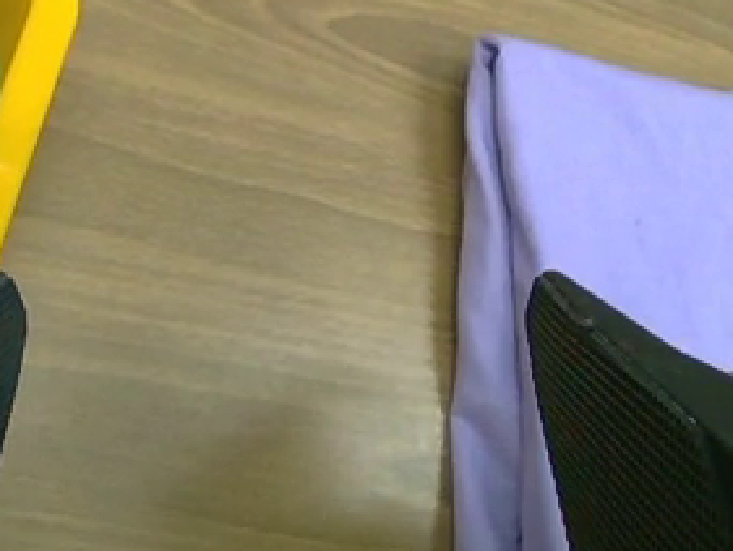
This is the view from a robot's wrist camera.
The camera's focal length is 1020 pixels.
Prompt: Taking depth into account, what's the distance between pixel 243,327 and pixel 494,458? A rough figure will do.
Response: Approximately 91 millimeters.

Prompt: Estimate the real-world distance between pixel 160,390 and pixel 131,549. A rough figure will do.
Response: My estimate is 45 millimeters.

Prompt: please estimate depth for pixel 108,251
A rough figure will do.
Response: Its depth is about 305 millimeters.

